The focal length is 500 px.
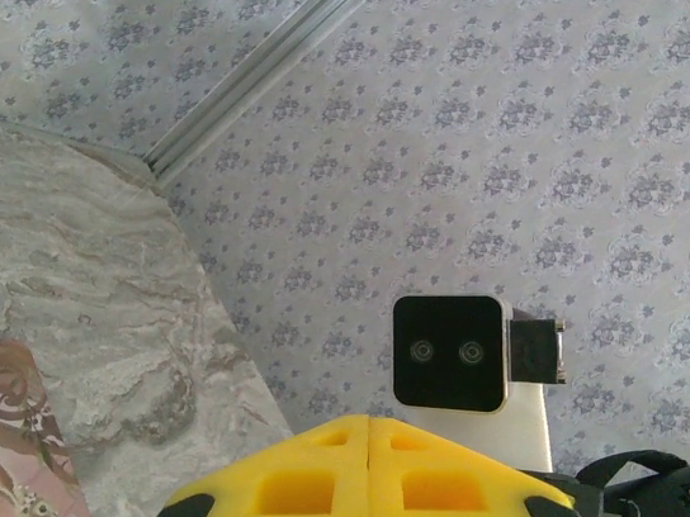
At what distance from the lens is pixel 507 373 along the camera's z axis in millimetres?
171

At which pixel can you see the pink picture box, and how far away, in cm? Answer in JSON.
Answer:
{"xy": [1, 461], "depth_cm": 30.7}

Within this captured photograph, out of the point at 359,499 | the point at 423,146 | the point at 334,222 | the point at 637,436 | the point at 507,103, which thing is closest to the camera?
the point at 359,499

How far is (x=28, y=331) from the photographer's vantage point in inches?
18.45

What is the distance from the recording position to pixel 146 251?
67.5 cm

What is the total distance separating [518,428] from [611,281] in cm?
49.2

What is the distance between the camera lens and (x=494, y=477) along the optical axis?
67mm

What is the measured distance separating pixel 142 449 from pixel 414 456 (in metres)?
0.49

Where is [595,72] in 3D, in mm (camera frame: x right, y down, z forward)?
(312, -232, 605)

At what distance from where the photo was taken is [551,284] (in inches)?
24.47

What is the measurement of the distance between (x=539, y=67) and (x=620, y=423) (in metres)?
0.46

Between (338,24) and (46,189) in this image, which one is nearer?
(46,189)

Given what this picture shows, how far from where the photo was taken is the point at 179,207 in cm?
85.8

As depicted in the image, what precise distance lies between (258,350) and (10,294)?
0.38 meters

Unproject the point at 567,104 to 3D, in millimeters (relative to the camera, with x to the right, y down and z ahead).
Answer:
(282, -195, 617)

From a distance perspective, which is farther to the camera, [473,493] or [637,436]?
[637,436]

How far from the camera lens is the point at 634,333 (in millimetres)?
582

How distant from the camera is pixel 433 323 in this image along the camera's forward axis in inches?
7.20
